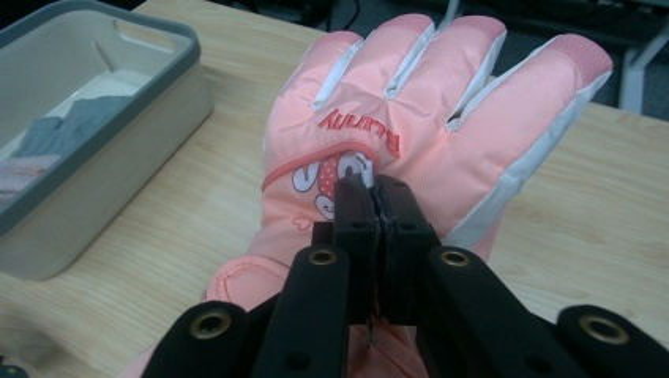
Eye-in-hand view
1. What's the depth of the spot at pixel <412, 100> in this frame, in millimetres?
That's 133 millimetres.
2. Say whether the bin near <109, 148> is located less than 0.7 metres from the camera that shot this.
yes
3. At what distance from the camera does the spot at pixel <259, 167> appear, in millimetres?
I'd estimate 351 millimetres.
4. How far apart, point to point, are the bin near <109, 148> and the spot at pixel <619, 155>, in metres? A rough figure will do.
Looks like 0.49 metres.
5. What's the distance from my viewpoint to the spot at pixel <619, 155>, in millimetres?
I'd estimate 356 millimetres.
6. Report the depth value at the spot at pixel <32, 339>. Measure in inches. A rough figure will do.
Maybe 10 inches.
